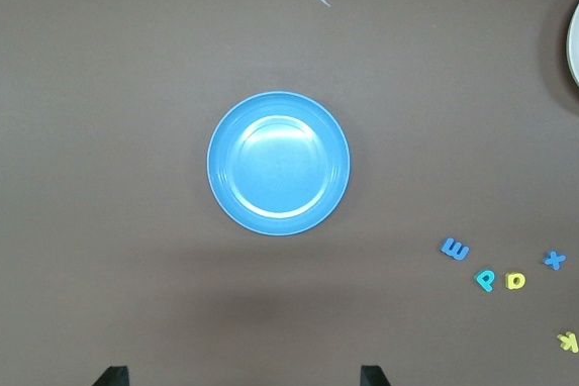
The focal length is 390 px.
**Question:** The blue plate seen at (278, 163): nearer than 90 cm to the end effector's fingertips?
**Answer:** yes

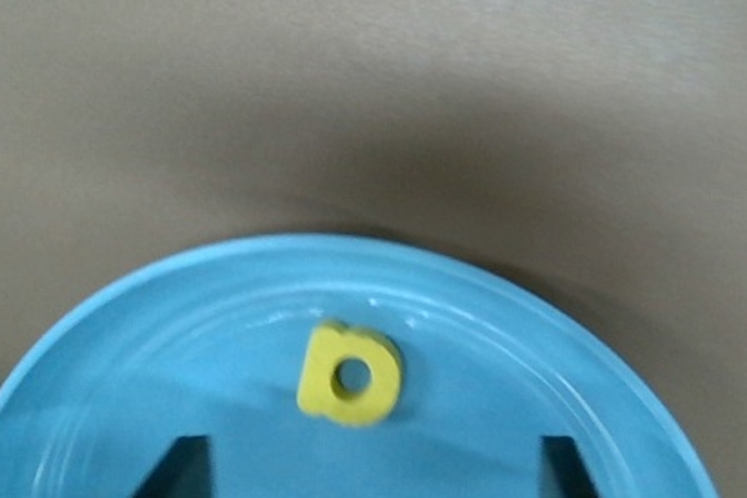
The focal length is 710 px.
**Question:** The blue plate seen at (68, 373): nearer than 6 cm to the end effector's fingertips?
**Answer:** no

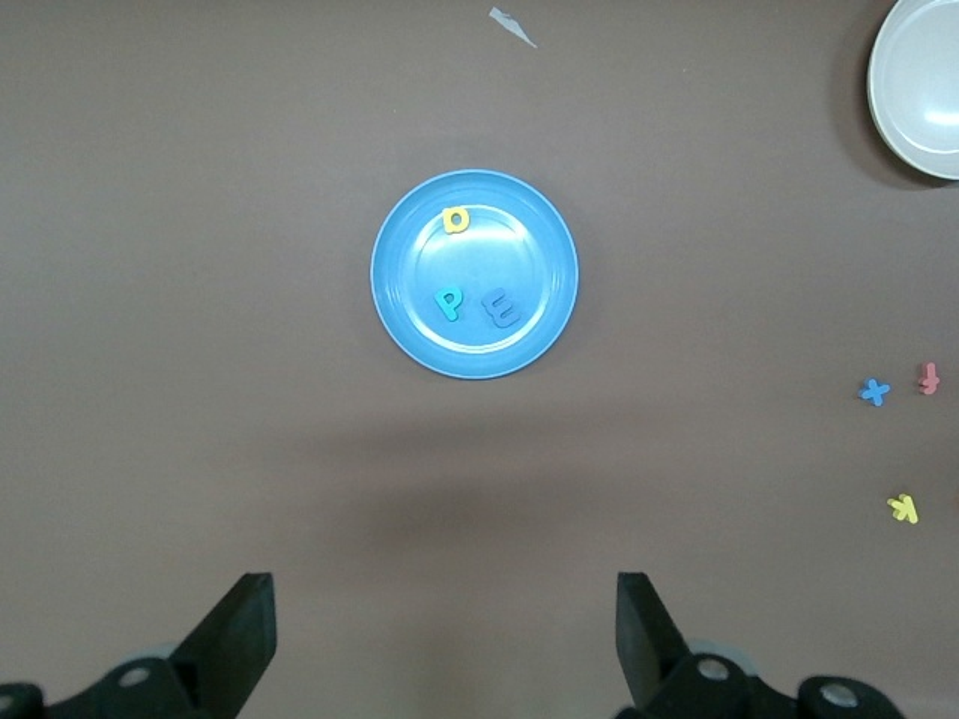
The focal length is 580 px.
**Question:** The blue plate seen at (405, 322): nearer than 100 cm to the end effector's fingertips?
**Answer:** yes

